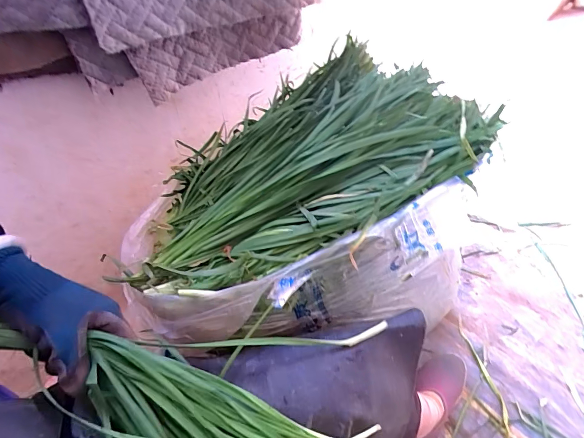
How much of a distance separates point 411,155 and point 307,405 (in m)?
0.329

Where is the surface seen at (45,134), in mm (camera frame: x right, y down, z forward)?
(-462, -159, 681)

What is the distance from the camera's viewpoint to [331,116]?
1.699ft

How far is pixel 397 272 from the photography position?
1.631 feet

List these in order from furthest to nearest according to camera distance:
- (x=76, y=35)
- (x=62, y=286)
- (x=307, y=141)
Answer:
(x=76, y=35)
(x=307, y=141)
(x=62, y=286)

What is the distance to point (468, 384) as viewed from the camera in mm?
721

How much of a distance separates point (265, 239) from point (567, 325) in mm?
794

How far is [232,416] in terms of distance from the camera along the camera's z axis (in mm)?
325

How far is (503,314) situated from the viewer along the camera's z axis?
0.822m

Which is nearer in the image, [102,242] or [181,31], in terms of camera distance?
[181,31]

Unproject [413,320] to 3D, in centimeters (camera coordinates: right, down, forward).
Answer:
(14.3, 11.8, 39.9)

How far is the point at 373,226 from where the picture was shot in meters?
0.387

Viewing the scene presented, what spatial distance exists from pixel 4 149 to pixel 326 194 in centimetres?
61.1

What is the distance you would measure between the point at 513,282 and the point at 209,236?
0.827 meters

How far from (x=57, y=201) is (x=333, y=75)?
0.616 meters

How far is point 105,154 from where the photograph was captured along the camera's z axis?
76.8cm

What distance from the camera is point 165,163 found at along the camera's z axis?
87.1 cm

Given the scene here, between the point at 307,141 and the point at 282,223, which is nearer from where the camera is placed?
the point at 282,223

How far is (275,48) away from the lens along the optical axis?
0.784m

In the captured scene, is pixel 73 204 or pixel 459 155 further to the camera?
pixel 73 204

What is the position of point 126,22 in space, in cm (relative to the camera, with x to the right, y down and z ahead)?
(-29.1, -34.9, 63.4)

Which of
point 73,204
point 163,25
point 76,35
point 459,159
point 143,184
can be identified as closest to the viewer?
point 459,159

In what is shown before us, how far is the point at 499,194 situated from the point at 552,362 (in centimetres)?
49.9
